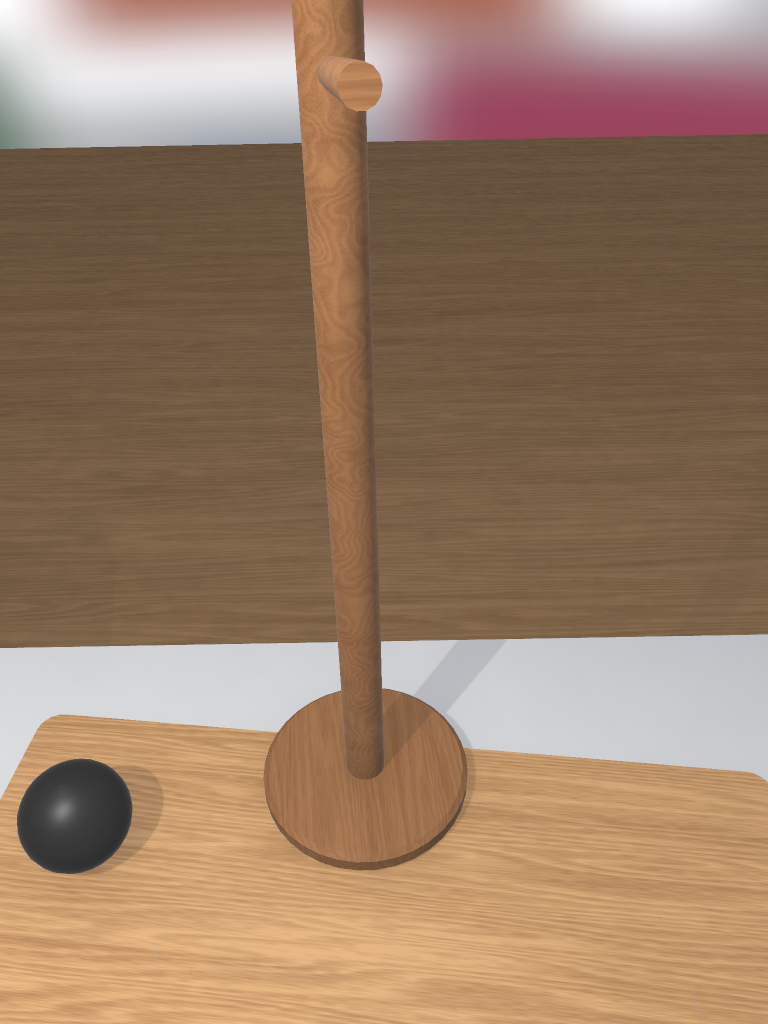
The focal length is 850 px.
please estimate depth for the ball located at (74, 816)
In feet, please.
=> 1.4 ft
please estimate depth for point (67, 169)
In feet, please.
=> 13.5 ft
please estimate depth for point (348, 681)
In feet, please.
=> 1.4 ft
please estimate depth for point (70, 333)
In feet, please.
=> 9.0 ft
